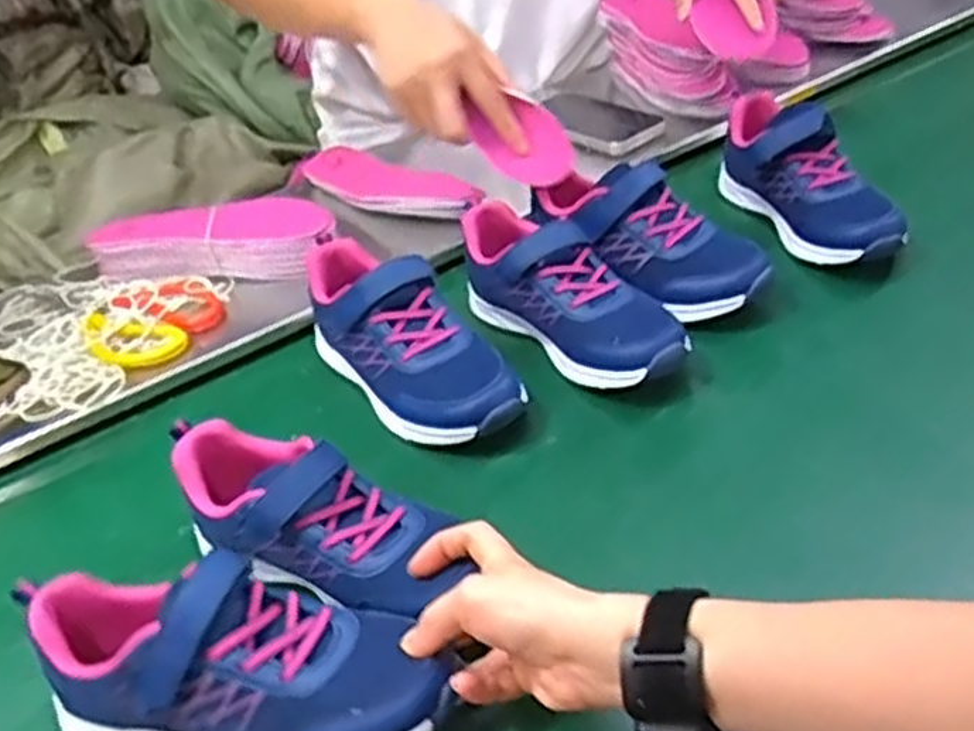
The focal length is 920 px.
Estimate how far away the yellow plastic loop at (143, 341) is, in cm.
74.9
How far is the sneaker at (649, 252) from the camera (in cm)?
73.5
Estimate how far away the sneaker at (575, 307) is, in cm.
69.6
